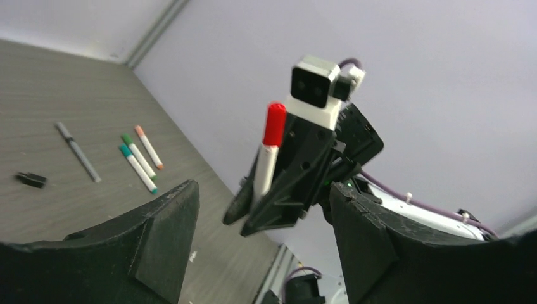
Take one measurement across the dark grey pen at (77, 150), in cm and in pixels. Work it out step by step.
True span ~ 13.4 cm
Endpoints: (57, 121), (99, 182)
Span in pixels = sqrt((99 - 57)**2 + (182 - 121)**2) = 74 px
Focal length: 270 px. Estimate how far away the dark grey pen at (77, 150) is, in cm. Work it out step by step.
Depth = focal length * true span / span in pixels = 270 * 13.4 / 74 = 48.9 cm
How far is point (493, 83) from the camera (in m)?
0.62
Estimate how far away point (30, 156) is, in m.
0.41
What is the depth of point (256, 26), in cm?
73.8
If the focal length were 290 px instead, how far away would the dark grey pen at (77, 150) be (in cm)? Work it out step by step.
Depth = focal length * true span / span in pixels = 290 * 13.4 / 74 = 52.5 cm
